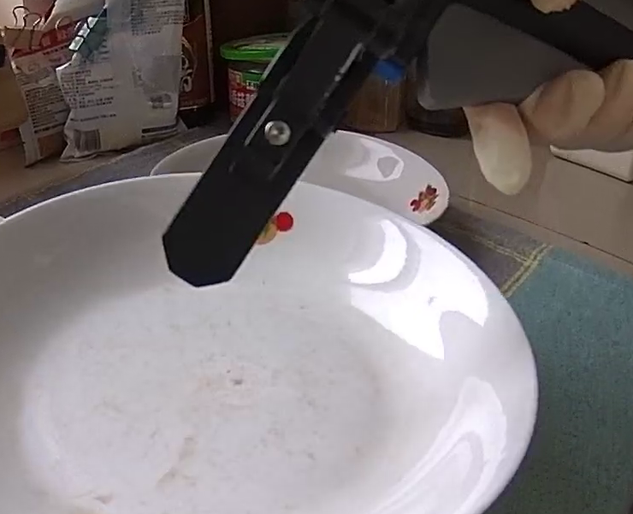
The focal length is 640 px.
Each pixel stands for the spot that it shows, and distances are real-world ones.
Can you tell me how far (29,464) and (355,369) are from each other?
0.093m

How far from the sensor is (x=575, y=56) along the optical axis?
0.179 meters

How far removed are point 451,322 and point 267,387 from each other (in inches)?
2.18

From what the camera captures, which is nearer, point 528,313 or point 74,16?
point 528,313

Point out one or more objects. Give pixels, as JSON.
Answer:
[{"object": "jar", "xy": [253, 77]}]

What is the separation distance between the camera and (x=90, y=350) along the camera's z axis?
0.179m

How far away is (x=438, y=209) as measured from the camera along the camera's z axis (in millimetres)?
366

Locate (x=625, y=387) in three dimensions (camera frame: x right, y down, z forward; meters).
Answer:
(0.151, 0.056, 0.275)

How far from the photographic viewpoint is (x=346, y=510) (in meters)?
0.135

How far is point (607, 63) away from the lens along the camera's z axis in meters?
0.181

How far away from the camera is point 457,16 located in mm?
169

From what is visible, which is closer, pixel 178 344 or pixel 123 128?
pixel 178 344

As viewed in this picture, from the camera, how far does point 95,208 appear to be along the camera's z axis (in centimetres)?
20.5

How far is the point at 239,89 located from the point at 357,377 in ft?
1.334

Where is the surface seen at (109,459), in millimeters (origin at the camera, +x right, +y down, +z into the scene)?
(-50, 49, 144)

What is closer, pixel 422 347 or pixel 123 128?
pixel 422 347

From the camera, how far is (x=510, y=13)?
0.171 metres

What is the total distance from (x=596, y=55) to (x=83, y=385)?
185mm
